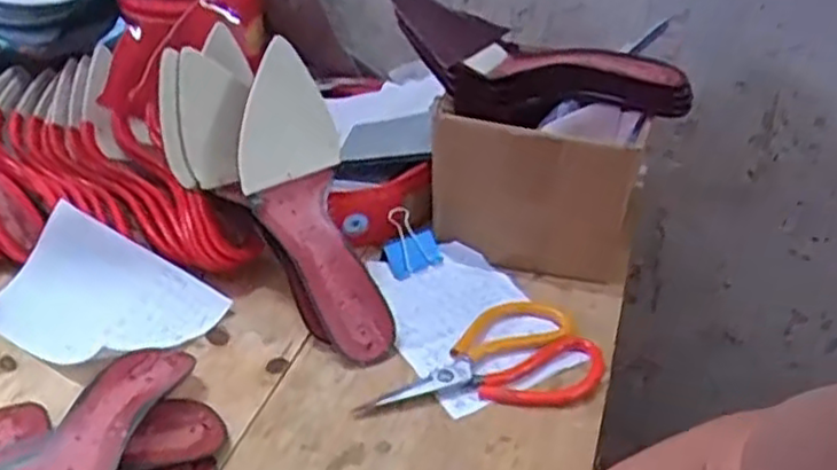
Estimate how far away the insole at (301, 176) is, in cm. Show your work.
Opposite edges: (270, 40), (365, 363)
True size ~ 27.2 cm
Size in the image = sqrt((365 - 270)**2 + (363 - 40)**2) = 337 px
Focal length ~ 790 px
Distance = focal length * true size / size in the image = 790 * 27.2 / 337 = 63.8 cm
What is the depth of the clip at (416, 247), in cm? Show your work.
Opposite edges: (392, 208), (420, 271)
True size ~ 6.3 cm
Size in the image = sqrt((420 - 392)**2 + (271 - 208)**2) = 69 px
Distance = focal length * true size / size in the image = 790 * 6.3 / 69 = 72.1 cm
